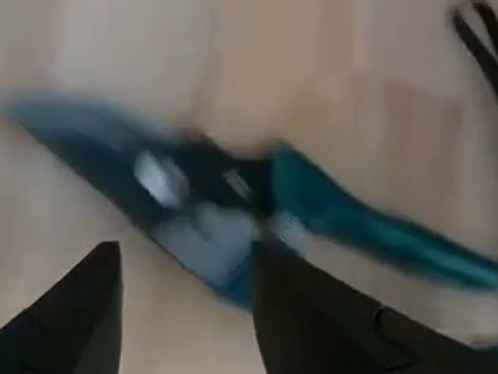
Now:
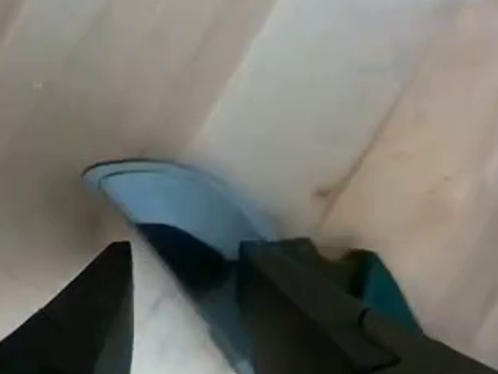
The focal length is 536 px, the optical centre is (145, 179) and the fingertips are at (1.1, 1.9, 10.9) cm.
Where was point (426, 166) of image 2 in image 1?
[282, 67]
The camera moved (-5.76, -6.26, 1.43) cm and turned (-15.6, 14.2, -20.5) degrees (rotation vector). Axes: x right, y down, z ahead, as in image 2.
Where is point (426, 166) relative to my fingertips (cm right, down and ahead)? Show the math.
Same point in image 1: (282, 67)
Lens distortion: small
Corrected for the turn = (282, 67) rotated by (15.6, -14.2, 20.5) degrees = (212, -51)
Disparity in y = -51 - 166 = -217 px
Pixels from centre = -51 - 179 = -230 px
Depth = (focal length × move down - pixels from centre × move ahead) / disparity = (536 × (-6.26) - (-230) × 1.43) / (-217) = (-3355.36 - (-328.9)) / (-217) = -3026.46 / (-217) = 13.9 cm
Right of the camera = (x - centre x) × depth / focal length = (426 - 145) × 13.9 / 536 = 7.3 cm
Down from the camera = (y - centre y) × depth / focal length = (166 - 179) × 13.9 / 536 = -0.3 cm
From the fingertips = (right, down, depth) - fingertips = (7.3, -0.3, 13.9) - (1.1, 1.9, 10.9) = (6.2, -2.2, 3.0) cm
Would the fingertips close on that exact spot? no
